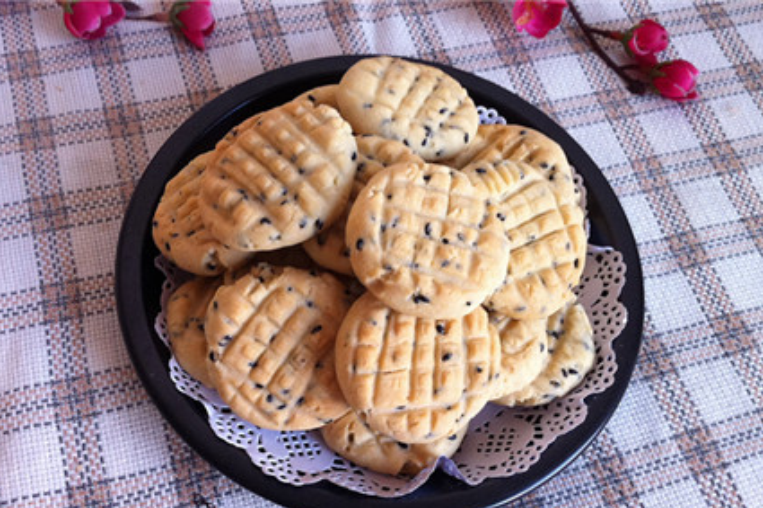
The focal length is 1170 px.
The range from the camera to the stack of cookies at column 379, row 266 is 16.2 in.
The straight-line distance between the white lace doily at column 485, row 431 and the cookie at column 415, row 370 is 2.2 in.
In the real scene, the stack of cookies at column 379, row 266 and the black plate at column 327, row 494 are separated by 3.4 in, point to point.
